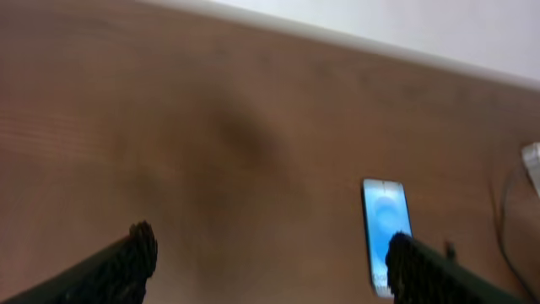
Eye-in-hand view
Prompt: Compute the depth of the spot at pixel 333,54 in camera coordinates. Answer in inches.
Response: 22.5 inches.

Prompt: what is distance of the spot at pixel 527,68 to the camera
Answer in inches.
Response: 24.9 inches.

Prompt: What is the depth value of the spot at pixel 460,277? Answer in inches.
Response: 2.5 inches.

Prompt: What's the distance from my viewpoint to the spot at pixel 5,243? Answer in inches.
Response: 12.0 inches.

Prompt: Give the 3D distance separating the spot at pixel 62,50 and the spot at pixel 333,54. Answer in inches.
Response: 19.1 inches.

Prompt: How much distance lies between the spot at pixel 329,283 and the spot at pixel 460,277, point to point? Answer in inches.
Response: 13.4 inches.

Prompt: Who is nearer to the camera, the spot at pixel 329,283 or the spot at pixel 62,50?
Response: The spot at pixel 329,283.

